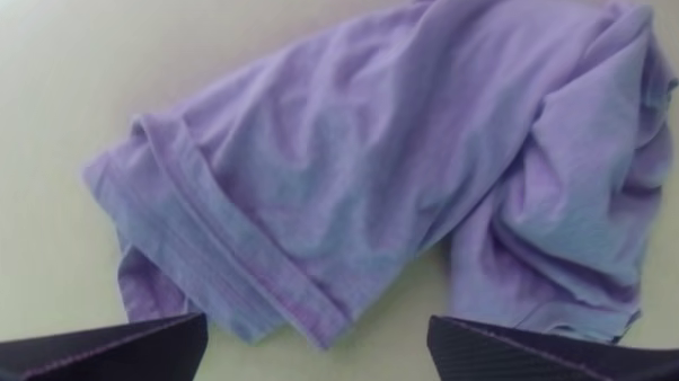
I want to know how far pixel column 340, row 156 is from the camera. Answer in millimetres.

187 millimetres

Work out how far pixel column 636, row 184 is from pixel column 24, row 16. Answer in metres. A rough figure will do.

0.47 metres

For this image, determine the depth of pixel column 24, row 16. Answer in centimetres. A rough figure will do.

24 centimetres

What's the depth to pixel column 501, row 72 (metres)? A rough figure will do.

0.18 metres

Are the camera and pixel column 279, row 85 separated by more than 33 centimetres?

no

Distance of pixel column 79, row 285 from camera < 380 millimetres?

yes

